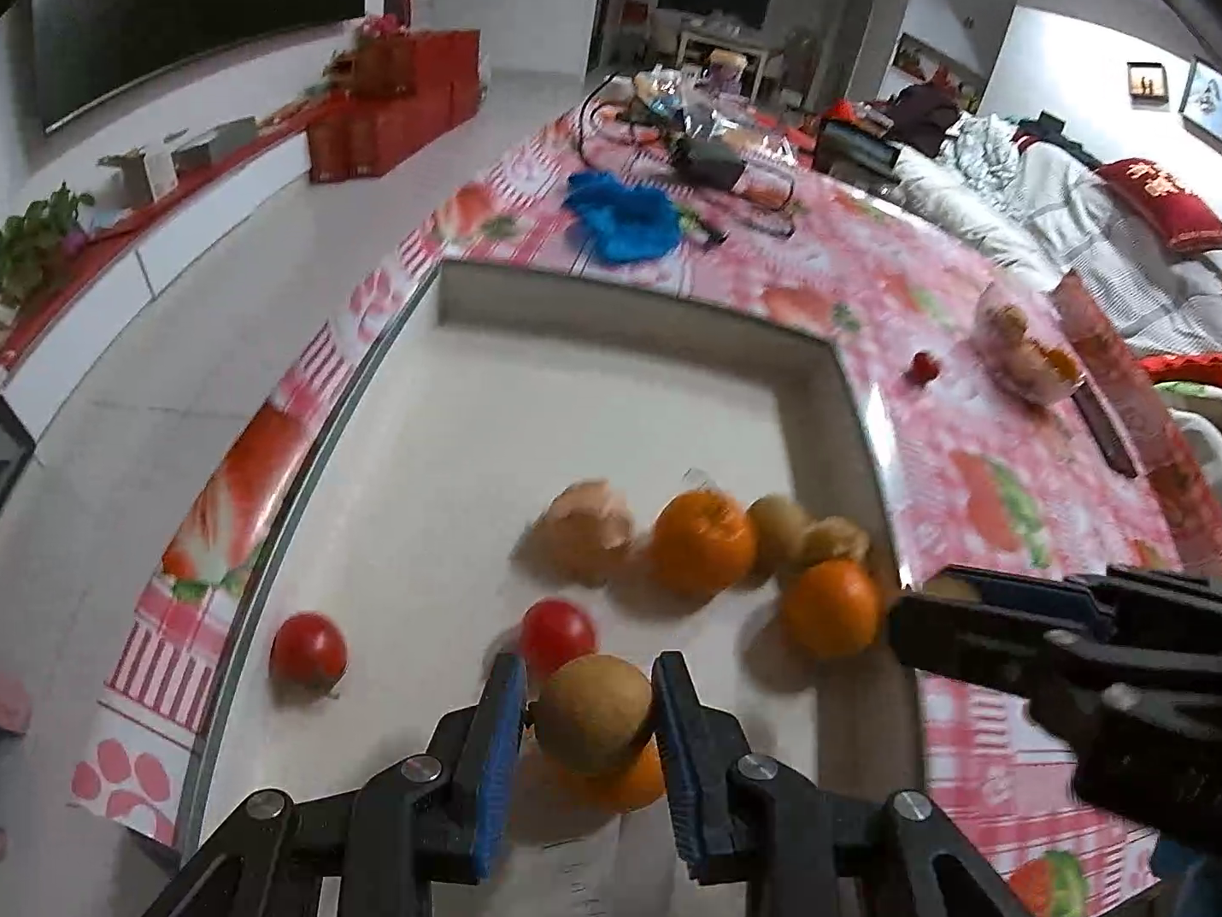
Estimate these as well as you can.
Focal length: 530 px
Suppose a calibration error shifted a marker from the round tan fruit seen at (x=591, y=715) to the cherry tomato seen at (x=307, y=649). In which direction is the shift, left or right?
left
First claim: the round tan fruit seen at (x=591, y=715) is closer to the camera than the big orange seen at (x=834, y=608). Second claim: the big orange seen at (x=834, y=608) is closer to the camera than the round tan fruit seen at (x=591, y=715). Which should be rejected, the second claim or the first claim?
the second claim
If the big orange seen at (x=834, y=608) were nudged slightly rightward in the image, would it get farther sideways from the round tan fruit seen at (x=591, y=715)?
yes
If sunlight bounced off a mirror at the big orange seen at (x=834, y=608) and landed on the cherry tomato seen at (x=307, y=649), which way in the frame would the reflected light travel, right or left?
left
